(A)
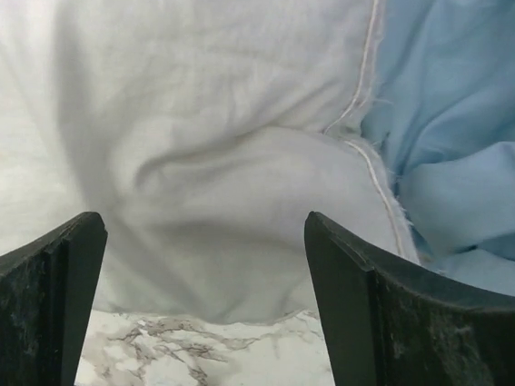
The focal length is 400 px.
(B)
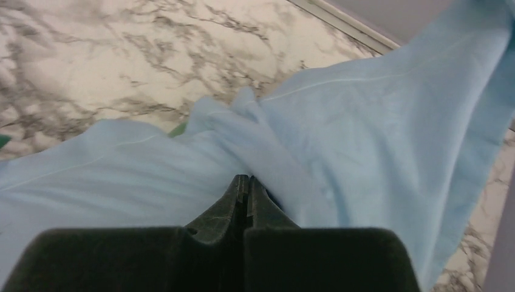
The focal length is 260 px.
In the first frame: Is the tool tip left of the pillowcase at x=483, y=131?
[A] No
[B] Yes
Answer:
B
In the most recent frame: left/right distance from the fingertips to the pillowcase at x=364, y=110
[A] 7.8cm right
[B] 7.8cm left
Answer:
A
